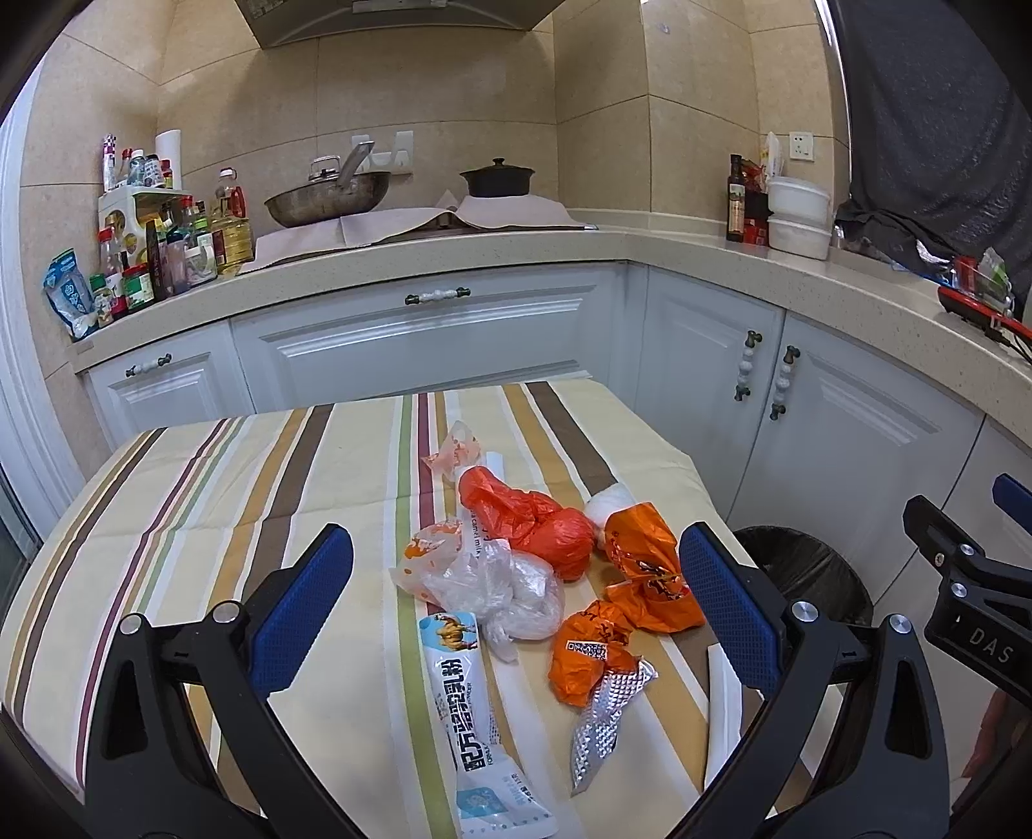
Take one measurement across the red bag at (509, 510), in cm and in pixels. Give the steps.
True span ≈ 9.6 cm
Edges: (459, 481), (589, 556)
Span in the image = √((589 - 459)² + (556 - 481)²) = 150 px
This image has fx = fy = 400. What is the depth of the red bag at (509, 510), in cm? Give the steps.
Distance = focal length × true span / span in the image = 400 × 9.6 / 150 = 25.6 cm
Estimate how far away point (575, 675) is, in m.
0.165
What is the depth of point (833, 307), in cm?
36.7
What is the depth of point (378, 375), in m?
0.708
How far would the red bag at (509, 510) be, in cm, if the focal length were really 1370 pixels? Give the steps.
Distance = focal length × true span / span in the image = 1370 × 9.6 / 150 = 87.7 cm
